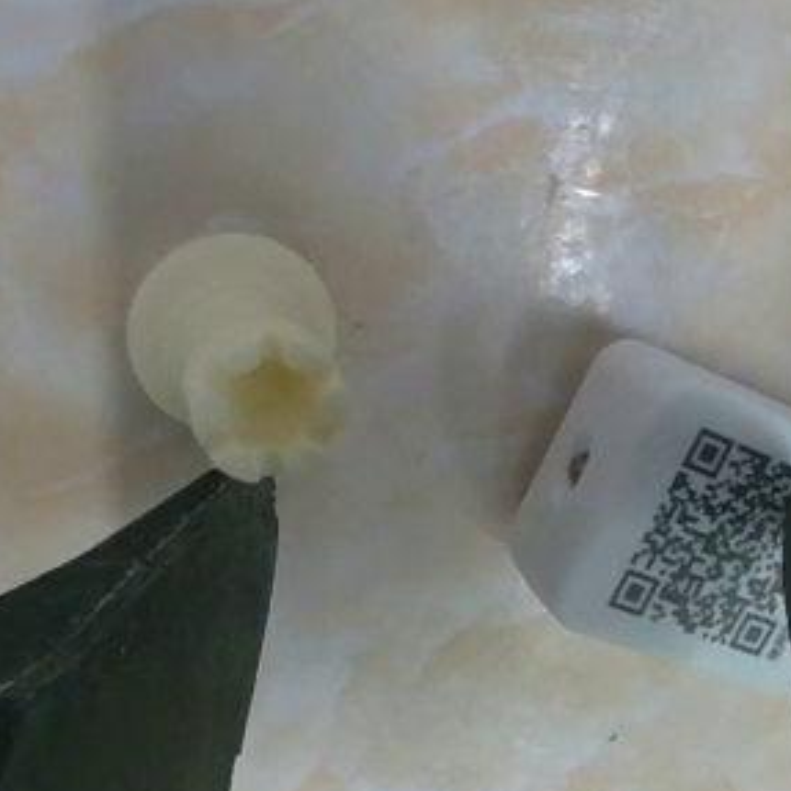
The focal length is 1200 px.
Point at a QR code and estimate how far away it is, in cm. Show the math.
Pixel: (698, 582)
Endpoints: (694, 634), (760, 450)
Span in pixels = √((760 − 694)² + (634 − 450)²) = 195 px
Physical span ≈ 2.5 cm
Depth = focal length × physical span ÷ span in pixels = 1200 × 2.5 ÷ 195 = 15.4 cm
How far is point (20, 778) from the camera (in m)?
0.077
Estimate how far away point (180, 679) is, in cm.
11.2
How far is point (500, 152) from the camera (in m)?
0.153
